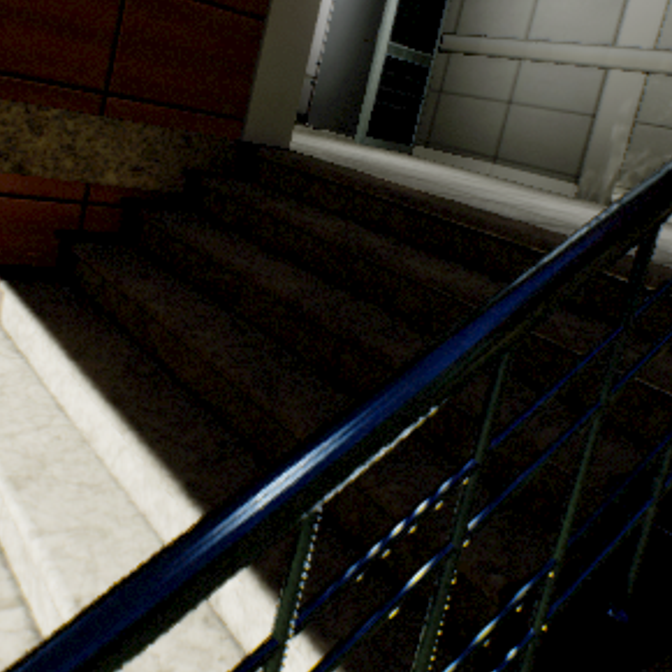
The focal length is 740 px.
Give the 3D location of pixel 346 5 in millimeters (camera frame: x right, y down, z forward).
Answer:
(108, -3541, 7422)

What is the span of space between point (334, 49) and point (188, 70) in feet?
15.7

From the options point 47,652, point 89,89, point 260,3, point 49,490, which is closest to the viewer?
point 47,652

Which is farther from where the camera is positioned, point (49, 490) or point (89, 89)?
point (89, 89)

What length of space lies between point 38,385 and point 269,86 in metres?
1.86

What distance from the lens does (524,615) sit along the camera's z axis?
144cm

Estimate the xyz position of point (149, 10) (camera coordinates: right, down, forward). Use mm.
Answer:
(-828, -1444, 3028)

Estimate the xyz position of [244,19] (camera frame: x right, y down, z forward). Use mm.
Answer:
(-442, -1528, 3328)

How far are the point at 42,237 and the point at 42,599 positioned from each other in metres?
1.80

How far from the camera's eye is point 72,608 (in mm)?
1636

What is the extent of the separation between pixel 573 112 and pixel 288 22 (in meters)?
3.17

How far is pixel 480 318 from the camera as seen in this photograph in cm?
91

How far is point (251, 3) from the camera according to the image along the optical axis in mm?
3317

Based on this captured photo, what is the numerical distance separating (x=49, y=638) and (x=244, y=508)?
7.9 inches

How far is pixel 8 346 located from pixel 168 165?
3.67 feet

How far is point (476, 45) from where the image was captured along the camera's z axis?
6401 millimetres

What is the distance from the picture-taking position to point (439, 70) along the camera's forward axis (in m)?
6.79

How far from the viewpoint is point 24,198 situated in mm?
3028

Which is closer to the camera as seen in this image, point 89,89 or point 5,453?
point 5,453

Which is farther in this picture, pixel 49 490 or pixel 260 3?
pixel 260 3

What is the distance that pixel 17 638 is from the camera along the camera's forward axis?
5.79 feet

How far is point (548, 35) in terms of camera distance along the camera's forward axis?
5916 millimetres

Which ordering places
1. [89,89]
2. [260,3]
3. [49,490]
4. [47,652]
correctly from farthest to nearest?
[260,3] → [89,89] → [49,490] → [47,652]
